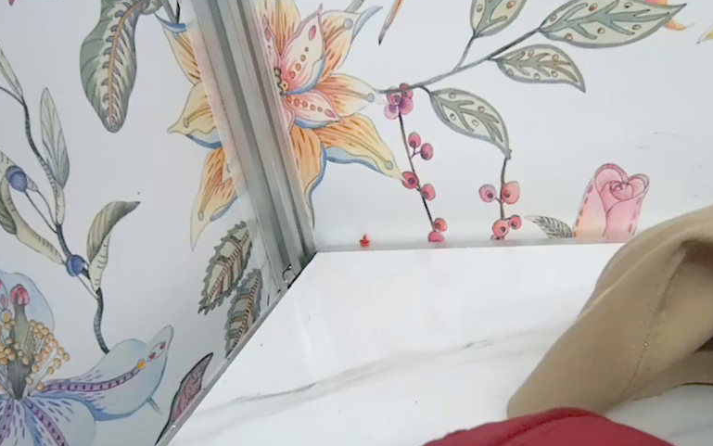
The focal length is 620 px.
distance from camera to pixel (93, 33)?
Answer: 0.41 m.
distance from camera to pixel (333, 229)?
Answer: 0.57 m.
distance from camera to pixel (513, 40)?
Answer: 0.46 m.
